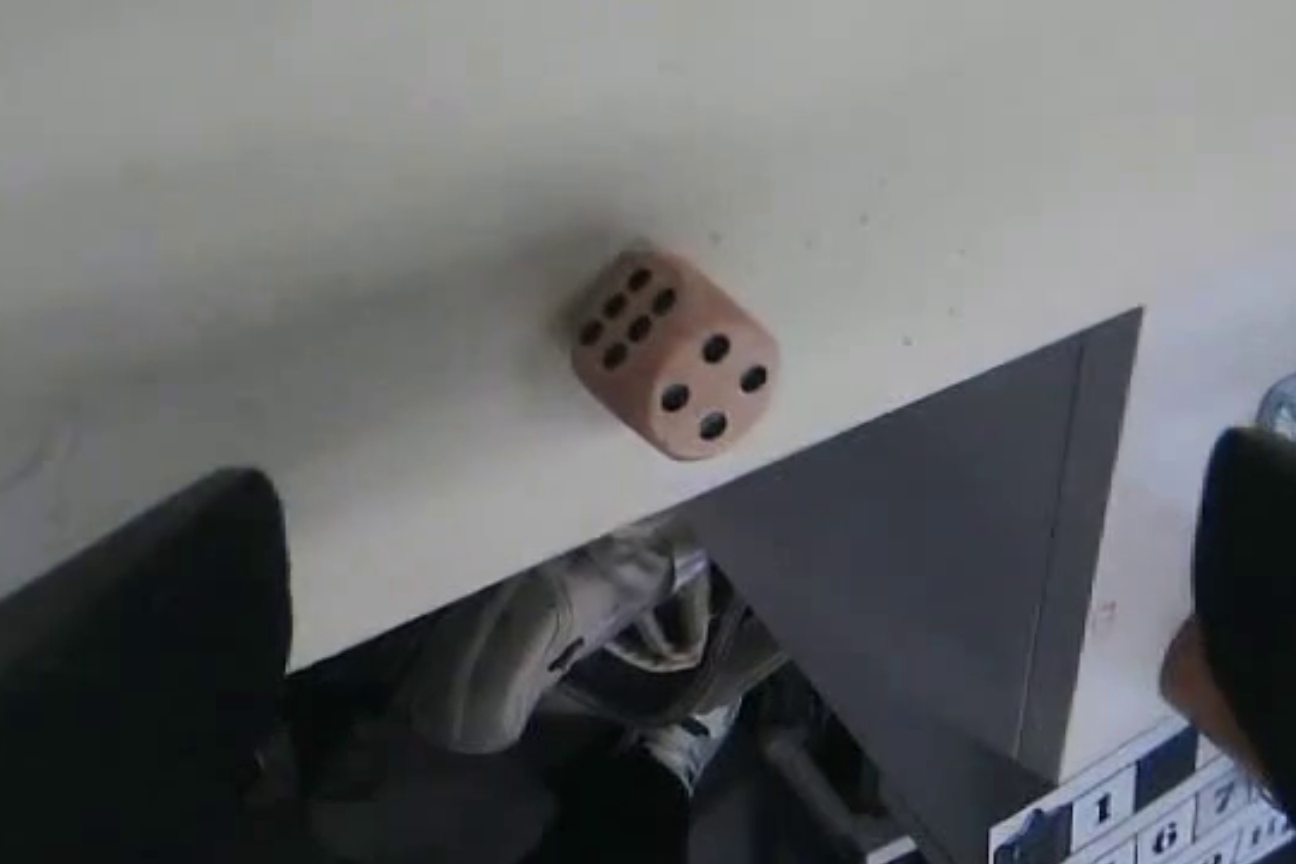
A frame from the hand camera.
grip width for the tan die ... 2.9 cm.
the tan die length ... 4.0 cm.
